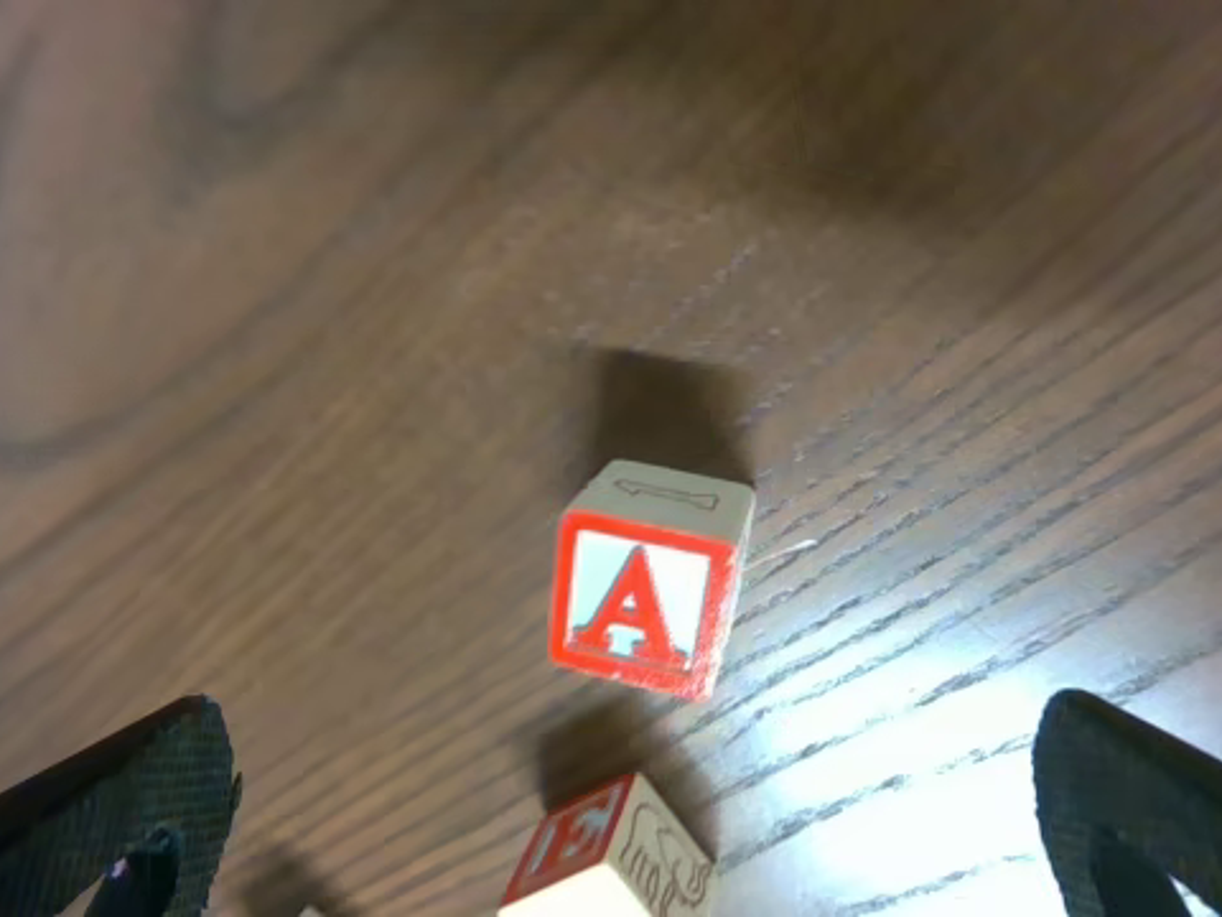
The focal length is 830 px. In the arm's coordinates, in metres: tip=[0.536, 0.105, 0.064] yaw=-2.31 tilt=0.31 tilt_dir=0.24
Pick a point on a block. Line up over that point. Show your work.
Block: at (655, 523)
Going straight down, the gripper lands at: (689, 604)
Gap right in the image ≈ -0.006 m
Gap up in the image ≈ 0.013 m
Image right, in the arm's axes = (cos(yaw), sin(yaw)) = (cos(-2.31), sin(-2.31)) = (-0.674, -0.739)
Image up, in the arm's axes = (-sin(yaw), cos(yaw)) = (0.739, -0.674)
Move = gap right × image right + gap up × image up = -0.006 × (-0.674, -0.739) + 0.013 × (0.739, -0.674) = (0.014, -0.004) m
Target = tip + move = (0.536, 0.105) + (0.014, -0.004) = (0.550, 0.101) m
Length of the move = √(0.014² + (-0.004)²) = 0.015 m
Lined up already (within 0.02 m)? 0.015 < 0.02, so yes
